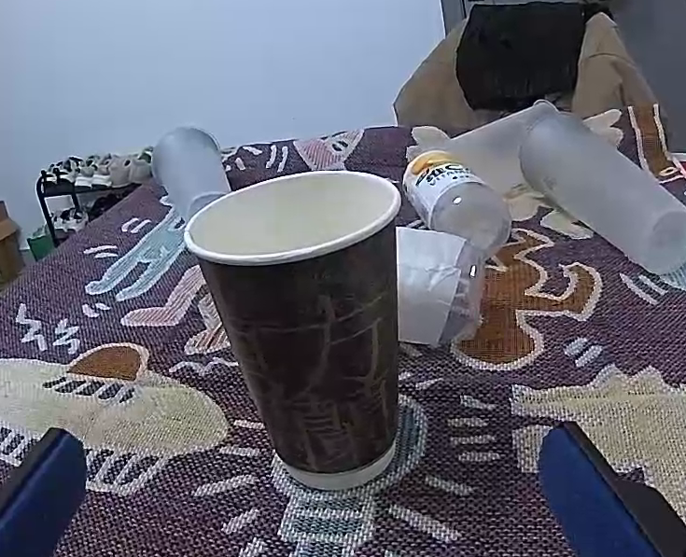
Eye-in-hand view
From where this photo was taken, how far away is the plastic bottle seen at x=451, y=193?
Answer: 43.5cm.
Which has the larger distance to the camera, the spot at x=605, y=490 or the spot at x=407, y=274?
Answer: The spot at x=407, y=274.
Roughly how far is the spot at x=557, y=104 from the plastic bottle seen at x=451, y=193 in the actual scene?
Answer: 72.7cm.
